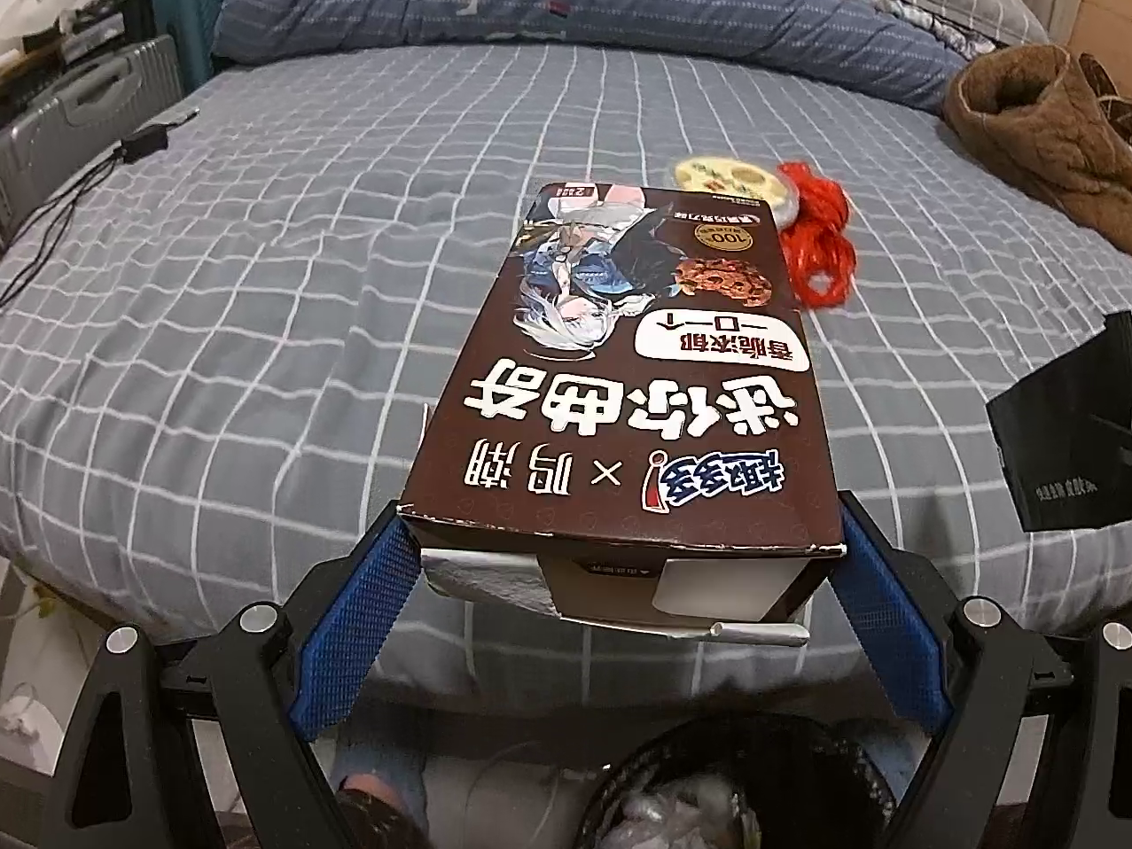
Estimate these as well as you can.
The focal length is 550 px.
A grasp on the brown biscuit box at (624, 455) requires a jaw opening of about 0.087m.
